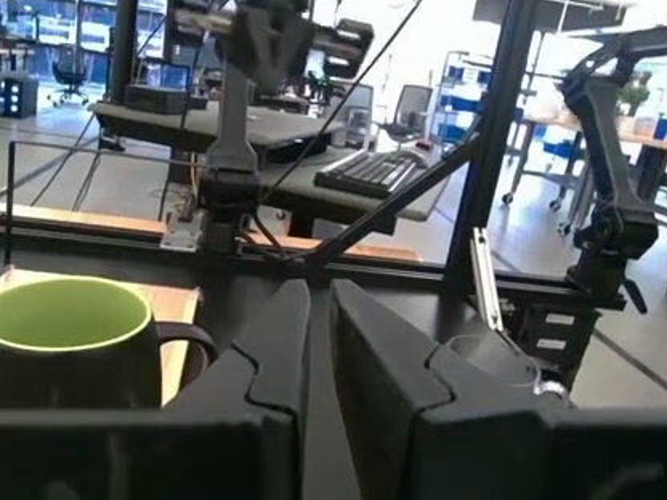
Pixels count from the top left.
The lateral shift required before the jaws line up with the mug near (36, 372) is 0.112 m to the left.
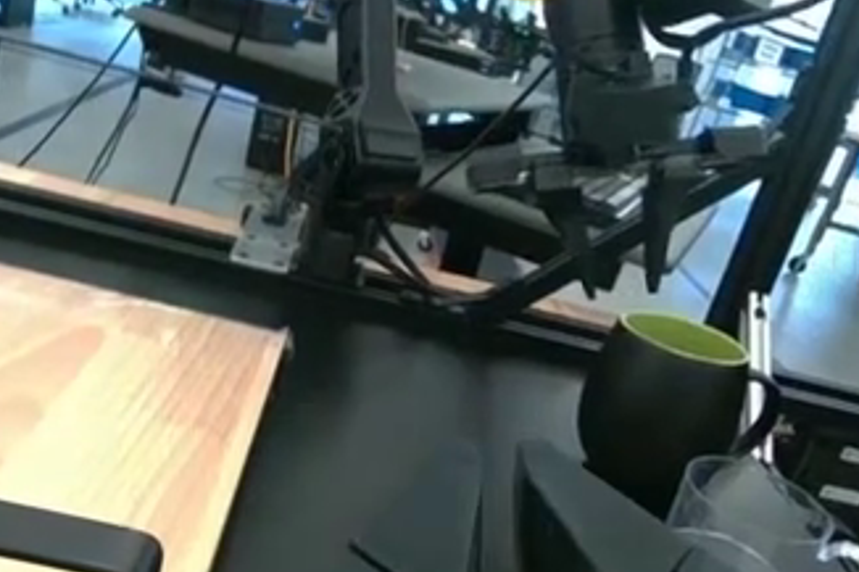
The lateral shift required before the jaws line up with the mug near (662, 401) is 0.139 m to the right.
